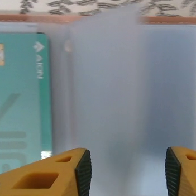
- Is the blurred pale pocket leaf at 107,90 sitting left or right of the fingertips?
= left
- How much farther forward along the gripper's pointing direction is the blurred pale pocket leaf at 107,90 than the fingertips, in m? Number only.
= 0.038
